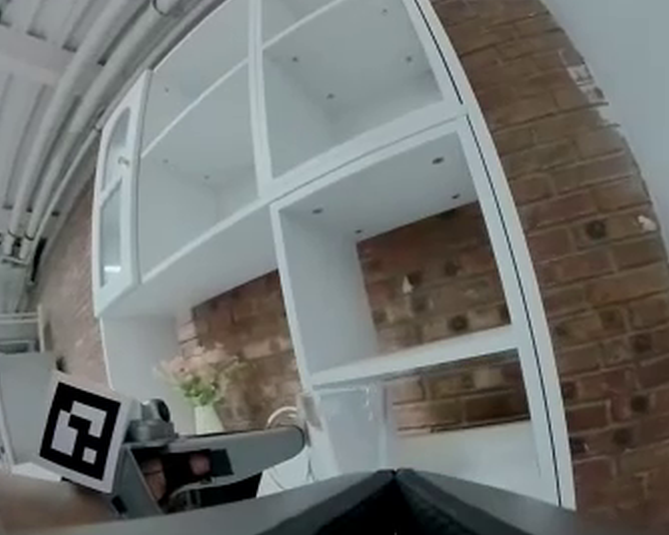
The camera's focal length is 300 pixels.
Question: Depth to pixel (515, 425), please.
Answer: 16.3 in, roughly.

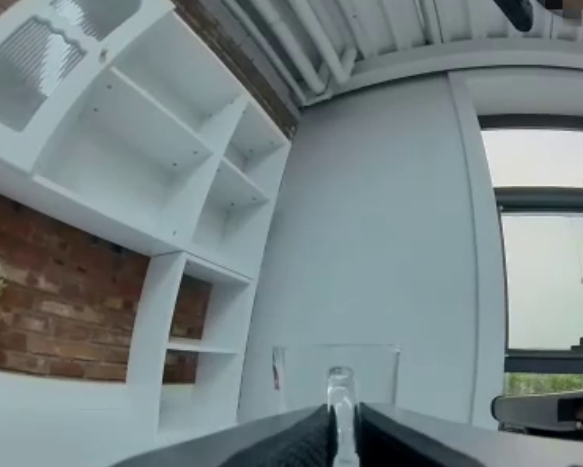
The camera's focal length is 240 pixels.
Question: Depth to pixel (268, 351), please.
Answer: 42.3 in, roughly.

